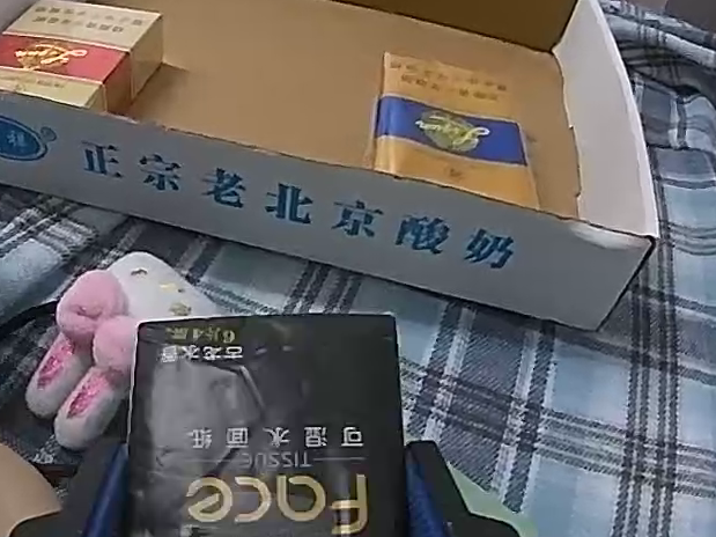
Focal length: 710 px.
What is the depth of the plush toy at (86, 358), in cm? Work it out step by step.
Physical size ≈ 4.9 cm
Edge pixels: (35, 413), (172, 268)
Size in pixels = √((172 - 35)² + (413 - 268)²) = 199 px
Depth = focal length · physical size / size in pixels = 710 · 4.9 / 199 = 17.5 cm
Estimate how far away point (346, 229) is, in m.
0.195
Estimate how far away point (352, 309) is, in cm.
20.1
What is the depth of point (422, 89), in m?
0.243
